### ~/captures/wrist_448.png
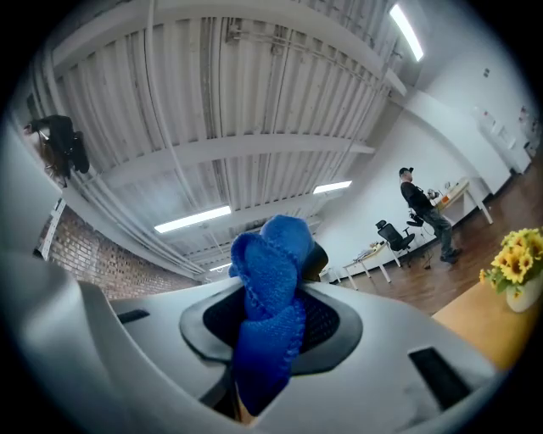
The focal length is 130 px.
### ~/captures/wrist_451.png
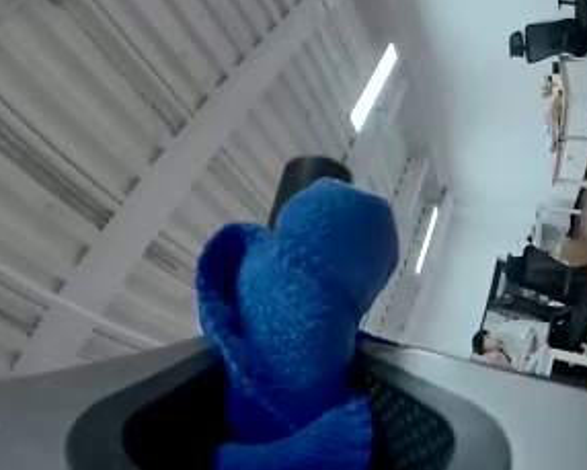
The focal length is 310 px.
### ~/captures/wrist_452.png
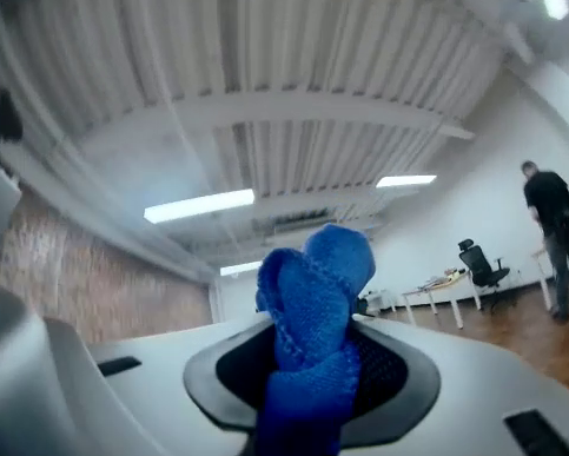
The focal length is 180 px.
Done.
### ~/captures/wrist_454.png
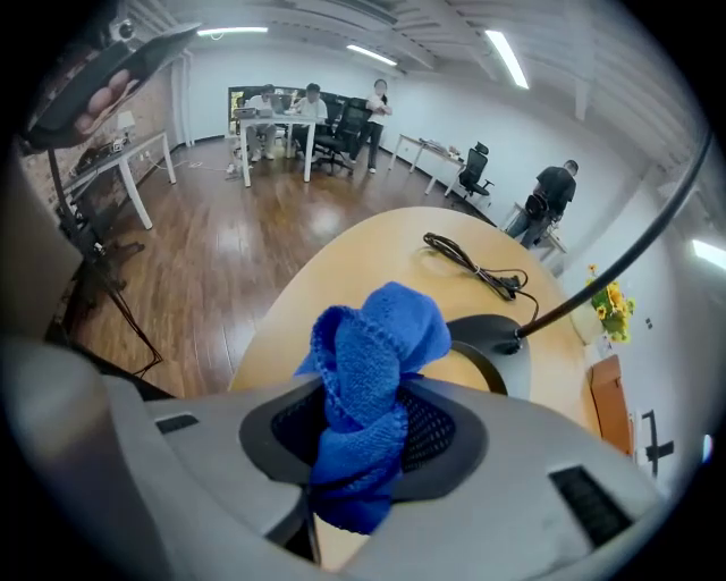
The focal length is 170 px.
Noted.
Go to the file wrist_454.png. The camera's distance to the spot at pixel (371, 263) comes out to 0.21 m.
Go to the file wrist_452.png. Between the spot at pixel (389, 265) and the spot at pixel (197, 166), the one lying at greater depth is the spot at pixel (389, 265).
